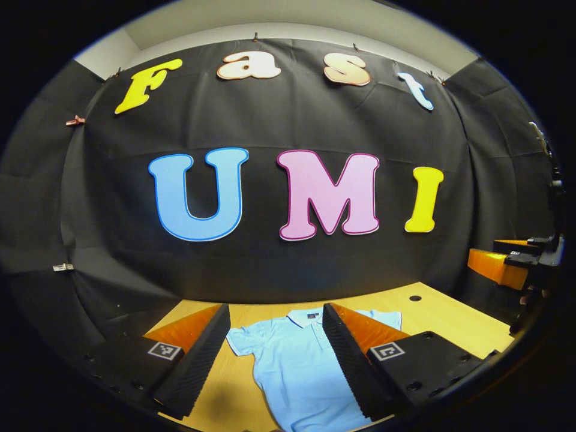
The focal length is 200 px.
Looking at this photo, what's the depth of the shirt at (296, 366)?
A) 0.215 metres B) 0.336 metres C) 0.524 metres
B
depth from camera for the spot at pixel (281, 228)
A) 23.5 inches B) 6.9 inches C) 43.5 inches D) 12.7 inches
A
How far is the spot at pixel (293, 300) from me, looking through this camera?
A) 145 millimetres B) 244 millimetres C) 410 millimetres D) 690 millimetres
D
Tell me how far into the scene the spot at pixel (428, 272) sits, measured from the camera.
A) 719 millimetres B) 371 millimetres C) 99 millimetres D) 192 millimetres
A
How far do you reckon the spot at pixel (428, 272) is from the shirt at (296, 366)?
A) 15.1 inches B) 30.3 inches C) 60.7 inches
B
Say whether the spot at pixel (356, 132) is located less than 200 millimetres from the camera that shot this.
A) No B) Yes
A
